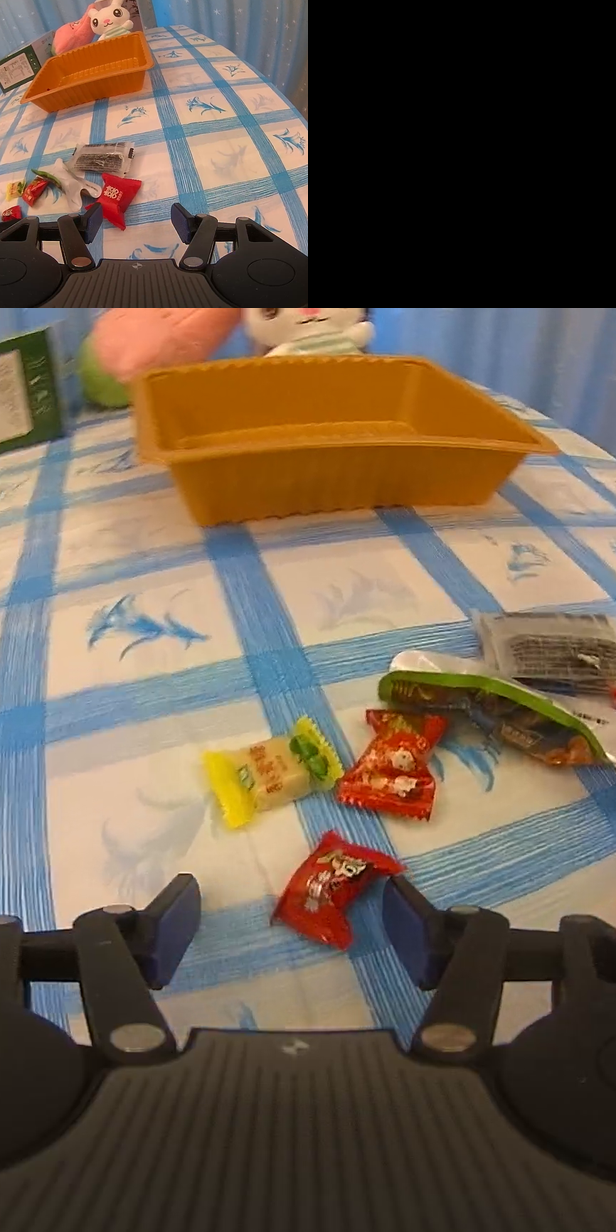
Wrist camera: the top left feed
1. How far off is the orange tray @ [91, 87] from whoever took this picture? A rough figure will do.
Around 322 mm
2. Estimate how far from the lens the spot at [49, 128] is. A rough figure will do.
Around 332 mm
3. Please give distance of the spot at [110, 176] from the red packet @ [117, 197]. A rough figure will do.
Around 37 mm
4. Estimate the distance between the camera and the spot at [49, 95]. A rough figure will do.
Around 316 mm
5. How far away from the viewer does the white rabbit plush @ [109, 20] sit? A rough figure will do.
Around 442 mm
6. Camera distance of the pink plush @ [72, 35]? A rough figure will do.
Around 514 mm
